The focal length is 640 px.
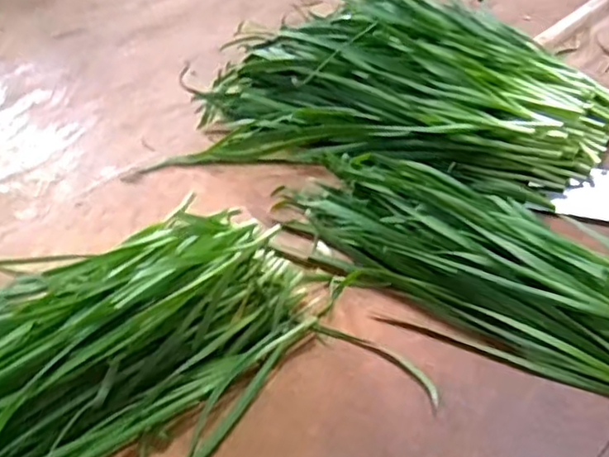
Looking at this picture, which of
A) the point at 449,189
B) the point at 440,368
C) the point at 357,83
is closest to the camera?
the point at 440,368

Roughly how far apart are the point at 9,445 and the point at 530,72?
595 millimetres

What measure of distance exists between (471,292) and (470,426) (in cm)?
12.0

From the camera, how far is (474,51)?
71.5 cm

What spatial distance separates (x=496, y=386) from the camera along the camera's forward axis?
0.517 metres

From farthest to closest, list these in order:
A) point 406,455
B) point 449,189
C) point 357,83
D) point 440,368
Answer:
point 357,83, point 449,189, point 440,368, point 406,455

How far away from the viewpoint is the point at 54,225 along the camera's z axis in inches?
28.29

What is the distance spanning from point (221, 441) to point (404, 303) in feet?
0.652

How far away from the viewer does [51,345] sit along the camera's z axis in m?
0.533

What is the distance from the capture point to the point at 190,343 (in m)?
0.549

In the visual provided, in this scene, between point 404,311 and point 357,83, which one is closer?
point 404,311

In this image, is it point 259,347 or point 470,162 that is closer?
point 259,347

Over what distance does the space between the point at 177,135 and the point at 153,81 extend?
0.723 feet

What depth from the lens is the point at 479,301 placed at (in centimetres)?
55.2

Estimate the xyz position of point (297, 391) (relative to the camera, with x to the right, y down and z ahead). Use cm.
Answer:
(-0.5, 13.7, 54.3)

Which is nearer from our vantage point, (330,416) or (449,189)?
(330,416)

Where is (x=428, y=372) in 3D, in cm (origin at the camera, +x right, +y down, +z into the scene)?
(10.6, 12.3, 53.7)

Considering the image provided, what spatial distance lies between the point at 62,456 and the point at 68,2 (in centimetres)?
162.5

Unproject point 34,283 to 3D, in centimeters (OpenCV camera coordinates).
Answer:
(-21.8, 4.6, 57.0)

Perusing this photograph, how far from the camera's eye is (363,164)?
686mm

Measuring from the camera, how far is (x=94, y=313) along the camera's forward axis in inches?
21.10

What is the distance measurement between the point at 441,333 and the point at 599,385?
0.140 m

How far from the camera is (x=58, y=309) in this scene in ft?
1.818
